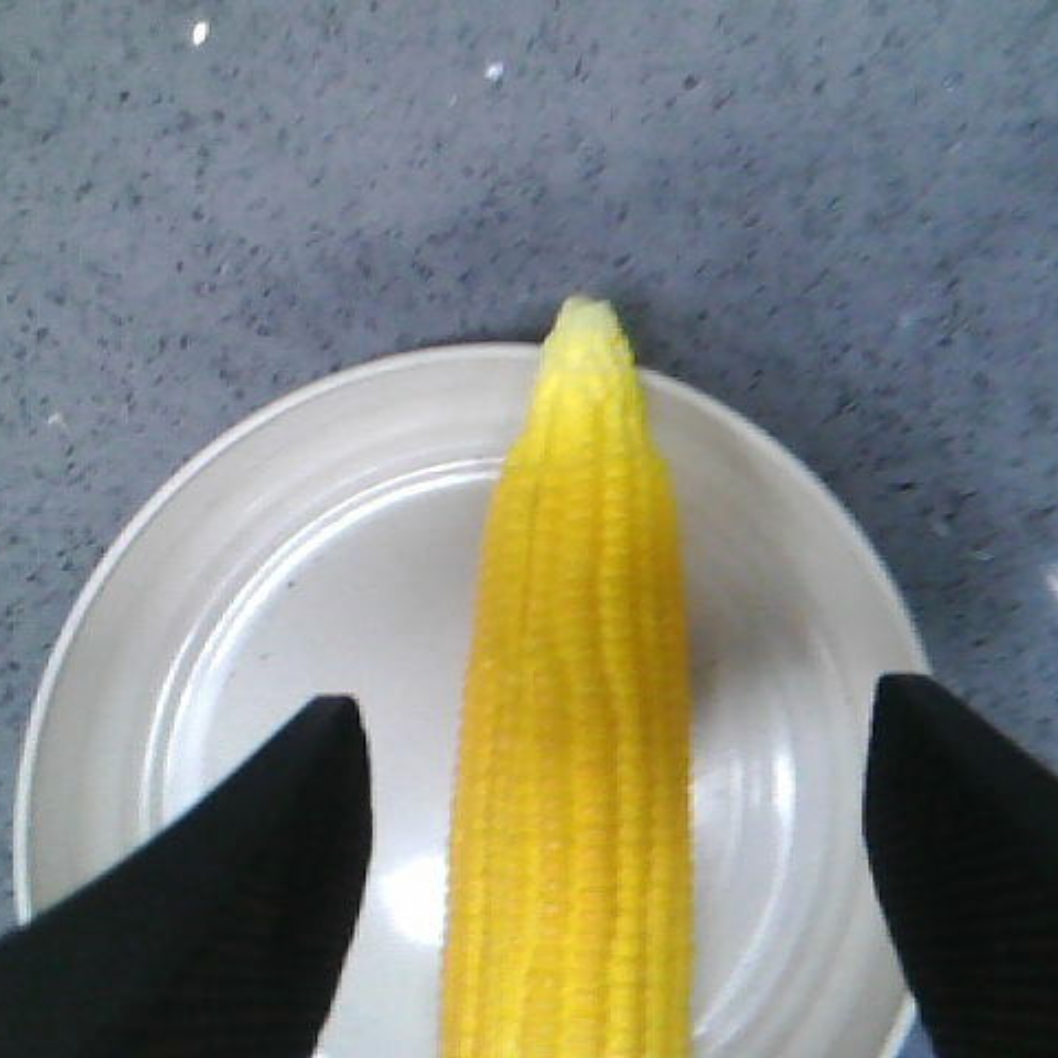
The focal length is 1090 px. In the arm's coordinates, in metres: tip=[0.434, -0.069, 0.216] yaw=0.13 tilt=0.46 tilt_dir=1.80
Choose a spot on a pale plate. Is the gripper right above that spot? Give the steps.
Pale plate: pixel (300, 567)
Spot straight below the gripper: (629, 676)
Gap right in the image: about -0.078 m
Gap up in the image: about 0.020 m
Image right, in the arm's axes = (cos(yaw), sin(yaw)) = (cos(0.13), sin(0.13)) = (0.992, 0.130)
Image up, in the arm's axes = (-sin(yaw), cos(yaw)) = (-0.130, 0.992)
Move = gap right * image right + gap up * image up = -0.078 * (0.992, 0.130) + 0.020 * (-0.130, 0.992) = (-0.080, 0.010) m
New position = tip + move = (0.434, -0.069) + (-0.080, 0.010) = (0.354, -0.059) m
Distance to move = sqrt((-0.080)^2 + 0.010^2) = 0.081 m
Lined up (within 0.02 m)? 0.081 >= 0.02, so no
